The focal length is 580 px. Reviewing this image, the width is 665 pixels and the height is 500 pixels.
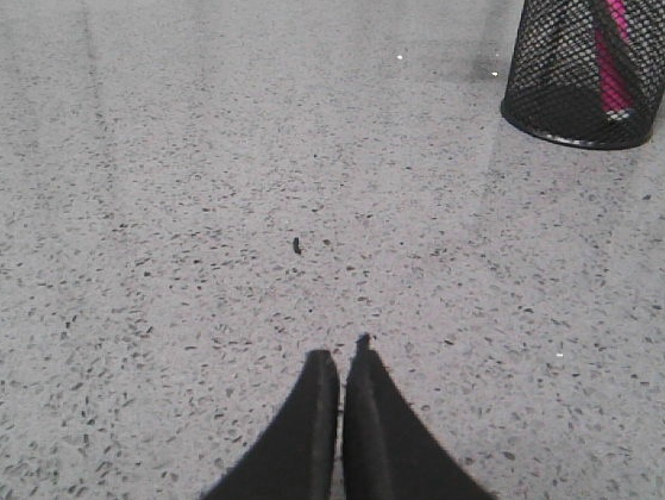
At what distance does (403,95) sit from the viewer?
34.8 centimetres

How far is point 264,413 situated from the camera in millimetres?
164

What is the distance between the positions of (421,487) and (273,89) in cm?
30.6

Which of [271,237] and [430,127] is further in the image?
[430,127]

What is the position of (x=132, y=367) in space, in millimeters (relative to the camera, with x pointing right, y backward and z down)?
(-58, -175, 34)

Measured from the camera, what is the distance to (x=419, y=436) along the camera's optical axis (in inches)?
3.28

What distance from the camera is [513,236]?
23.4 centimetres

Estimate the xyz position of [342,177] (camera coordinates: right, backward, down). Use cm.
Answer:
(0.4, -26.7, -3.3)

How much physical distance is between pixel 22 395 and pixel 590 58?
10.75 inches

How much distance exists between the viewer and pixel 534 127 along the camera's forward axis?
0.306 meters

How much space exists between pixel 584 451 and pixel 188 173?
0.628 ft

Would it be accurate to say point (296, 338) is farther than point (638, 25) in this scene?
No

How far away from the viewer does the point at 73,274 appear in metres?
0.207

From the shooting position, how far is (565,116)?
0.296 metres

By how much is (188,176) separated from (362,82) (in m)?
0.148

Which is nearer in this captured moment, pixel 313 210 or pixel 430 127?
pixel 313 210

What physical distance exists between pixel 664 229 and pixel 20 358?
0.793 ft

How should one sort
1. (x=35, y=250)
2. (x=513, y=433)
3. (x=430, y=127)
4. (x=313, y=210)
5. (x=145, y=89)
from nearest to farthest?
(x=513, y=433)
(x=35, y=250)
(x=313, y=210)
(x=430, y=127)
(x=145, y=89)

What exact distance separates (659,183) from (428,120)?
0.118 meters

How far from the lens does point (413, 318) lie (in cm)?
19.5

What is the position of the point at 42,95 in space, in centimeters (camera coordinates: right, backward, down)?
(-16.0, -32.6, -8.5)

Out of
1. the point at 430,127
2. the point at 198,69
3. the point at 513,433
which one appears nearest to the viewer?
the point at 513,433

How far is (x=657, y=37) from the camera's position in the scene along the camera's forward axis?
26.6 centimetres
